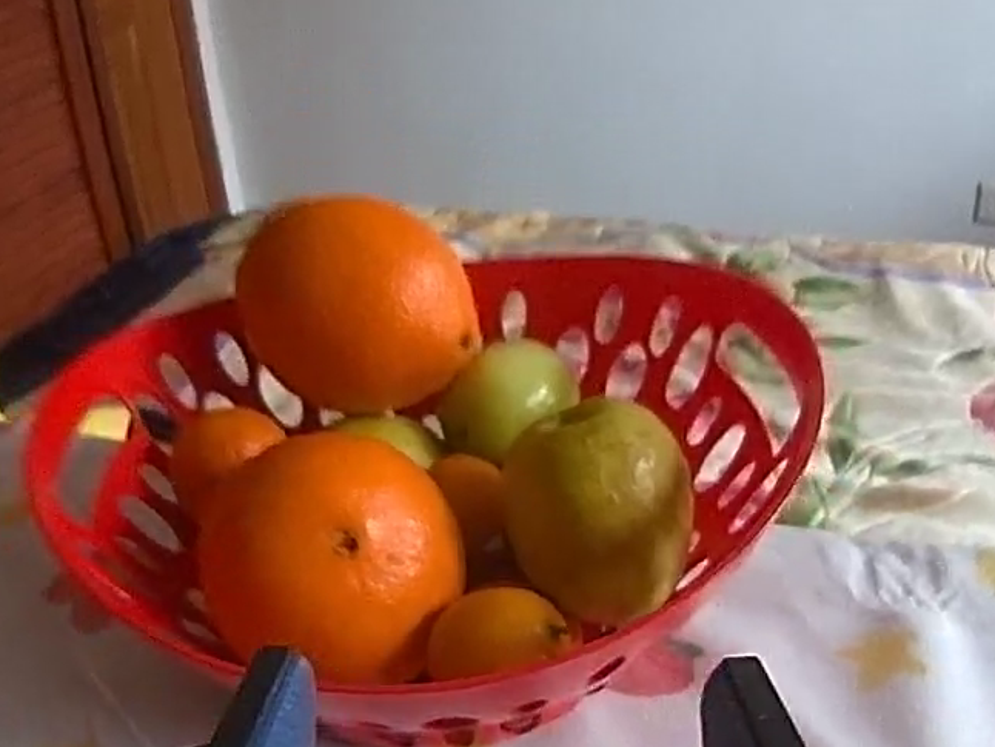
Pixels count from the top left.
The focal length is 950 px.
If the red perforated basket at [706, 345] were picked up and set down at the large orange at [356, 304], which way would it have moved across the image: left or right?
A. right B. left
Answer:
B
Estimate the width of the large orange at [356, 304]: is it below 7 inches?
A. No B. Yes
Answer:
B
